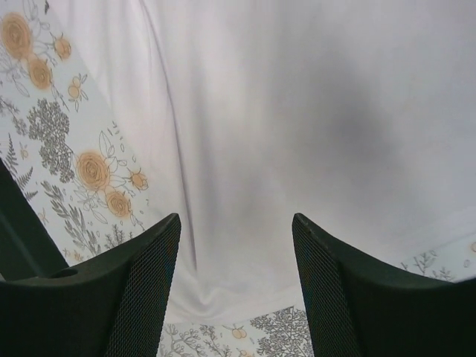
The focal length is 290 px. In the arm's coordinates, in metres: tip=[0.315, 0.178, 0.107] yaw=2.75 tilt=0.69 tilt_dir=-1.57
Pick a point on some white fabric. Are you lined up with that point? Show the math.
White fabric: pixel (265, 111)
Where the gripper would land, going straight down: (271, 179)
Error right in the image ≈ -0.007 m
Error up in the image ≈ 0.053 m
Image right, in the arm's axes = (cos(yaw), sin(yaw)) = (cos(2.75), sin(2.75)) = (-0.924, 0.382)
Image up, in the arm's axes = (-sin(yaw), cos(yaw)) = (-0.382, -0.924)
Move = error right × image right + error up × image up = -0.007 × (-0.924, 0.382) + 0.053 × (-0.382, -0.924) = (-0.014, -0.052) m
Target = tip + move = (0.315, 0.178) + (-0.014, -0.052) = (0.301, 0.126) m
Length of the move = √((-0.014)² + (-0.052)²) = 0.054 m
Lined up (within 0.02 m)? 0.054 ≥ 0.02, so no
